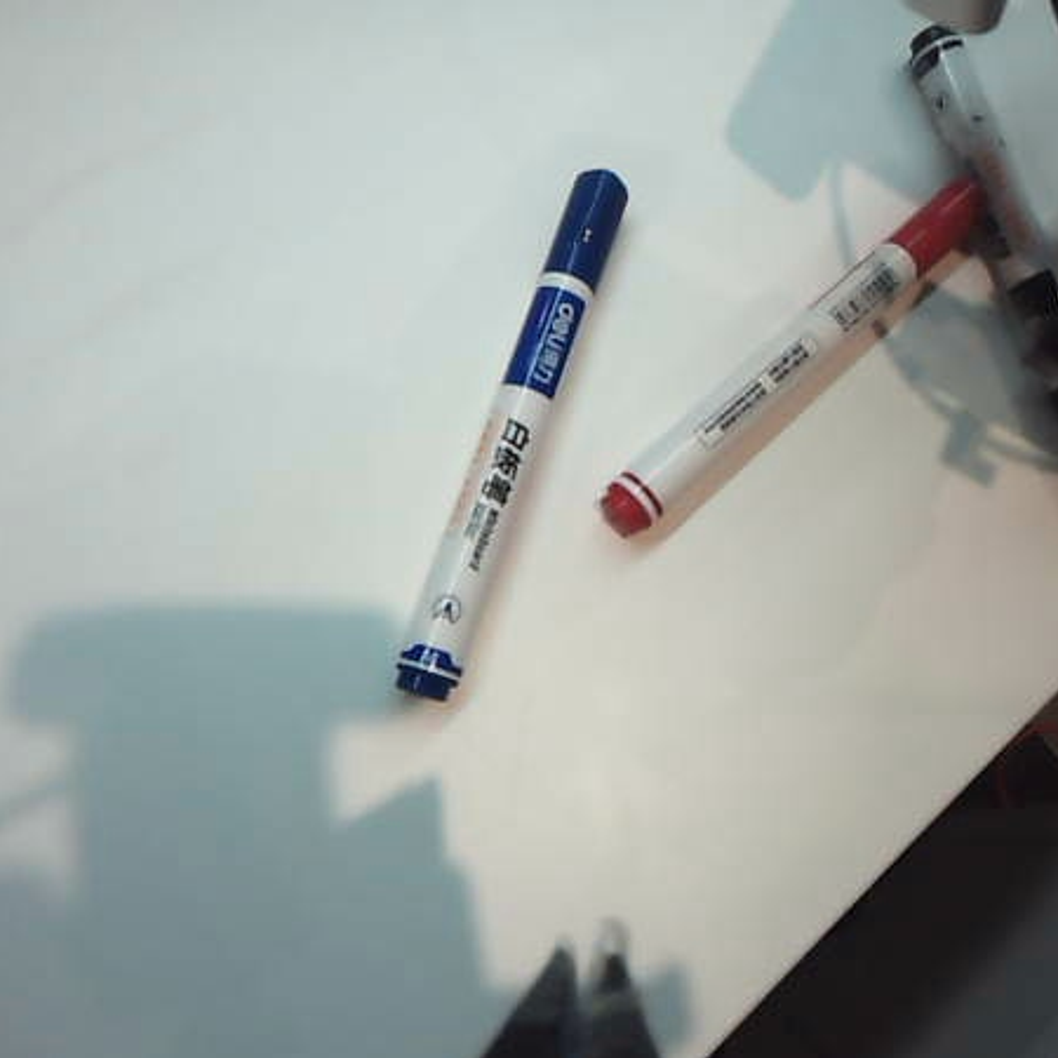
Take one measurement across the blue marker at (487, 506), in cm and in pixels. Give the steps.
Actual size ~ 14.5 cm
Edges: (419, 695), (610, 172)
Size in pixels = sqrt((610 - 419)**2 + (695 - 172)**2) = 557 px
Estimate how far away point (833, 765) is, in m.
0.285
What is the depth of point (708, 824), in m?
0.274
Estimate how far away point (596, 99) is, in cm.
30.2
